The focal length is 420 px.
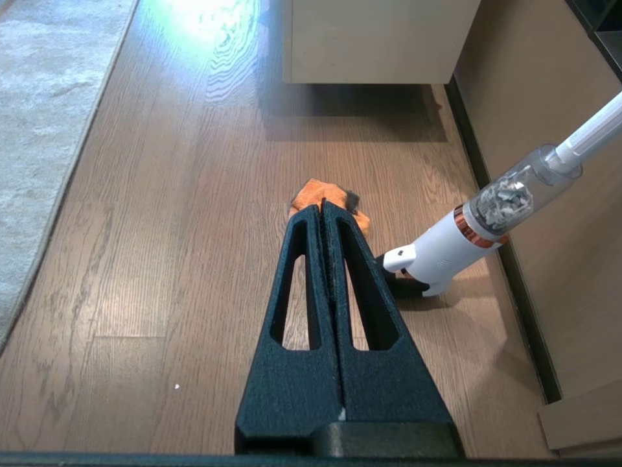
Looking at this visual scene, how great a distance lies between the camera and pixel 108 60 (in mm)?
1135

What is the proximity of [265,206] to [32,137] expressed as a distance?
0.603 metres

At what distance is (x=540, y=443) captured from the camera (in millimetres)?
660

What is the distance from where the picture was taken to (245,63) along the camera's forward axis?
1.170 m

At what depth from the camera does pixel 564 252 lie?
0.666m

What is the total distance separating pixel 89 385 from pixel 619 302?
0.797 metres

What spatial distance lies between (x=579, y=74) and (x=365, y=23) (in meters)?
0.405

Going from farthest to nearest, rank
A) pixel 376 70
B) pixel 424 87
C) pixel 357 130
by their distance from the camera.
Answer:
pixel 424 87 → pixel 357 130 → pixel 376 70

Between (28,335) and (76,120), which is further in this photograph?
(76,120)

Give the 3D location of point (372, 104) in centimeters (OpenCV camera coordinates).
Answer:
(16.0, -34.1, 111.0)

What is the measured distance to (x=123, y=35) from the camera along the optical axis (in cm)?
120.6

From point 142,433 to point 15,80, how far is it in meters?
0.998

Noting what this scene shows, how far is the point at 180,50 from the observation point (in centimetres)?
118.1

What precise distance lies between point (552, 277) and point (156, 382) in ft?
2.211

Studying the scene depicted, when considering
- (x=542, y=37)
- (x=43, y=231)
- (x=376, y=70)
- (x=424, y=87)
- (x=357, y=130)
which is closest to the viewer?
(x=542, y=37)

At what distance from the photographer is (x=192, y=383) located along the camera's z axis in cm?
68.3

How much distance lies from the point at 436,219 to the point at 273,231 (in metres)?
0.351

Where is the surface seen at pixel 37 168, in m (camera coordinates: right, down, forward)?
(-0.624, -0.148, 0.905)

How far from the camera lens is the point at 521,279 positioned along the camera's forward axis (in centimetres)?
77.2

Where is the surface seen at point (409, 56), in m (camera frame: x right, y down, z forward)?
(0.213, -0.386, 0.917)

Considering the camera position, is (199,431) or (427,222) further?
(427,222)

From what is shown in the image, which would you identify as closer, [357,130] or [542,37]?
[542,37]

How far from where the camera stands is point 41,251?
2.592ft
